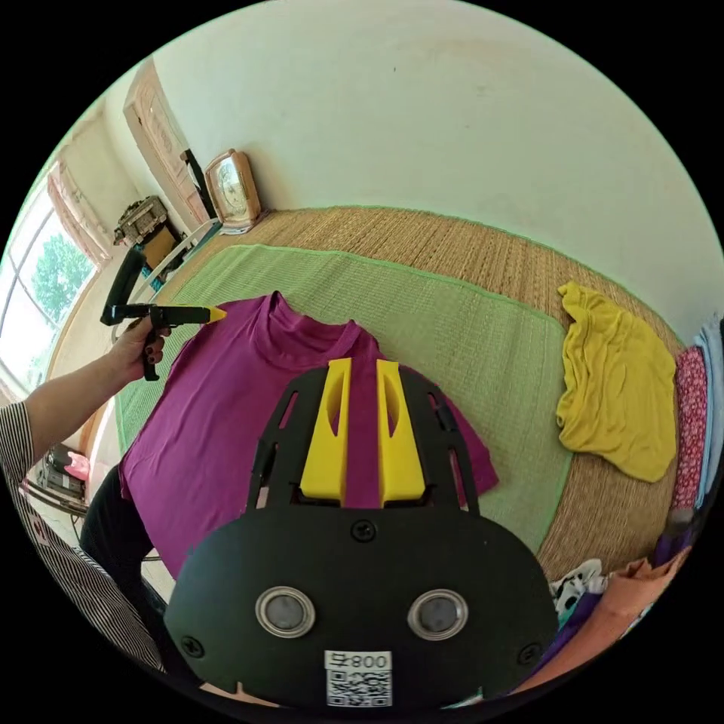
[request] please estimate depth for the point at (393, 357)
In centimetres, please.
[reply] 28.4 cm
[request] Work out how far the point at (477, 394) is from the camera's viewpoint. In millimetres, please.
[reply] 235 mm
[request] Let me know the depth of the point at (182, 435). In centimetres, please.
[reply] 29.2 cm
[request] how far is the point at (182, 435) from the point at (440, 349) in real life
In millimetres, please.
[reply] 461 mm
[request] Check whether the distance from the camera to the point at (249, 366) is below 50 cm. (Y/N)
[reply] Y
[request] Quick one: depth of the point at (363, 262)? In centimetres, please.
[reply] 39.0 cm
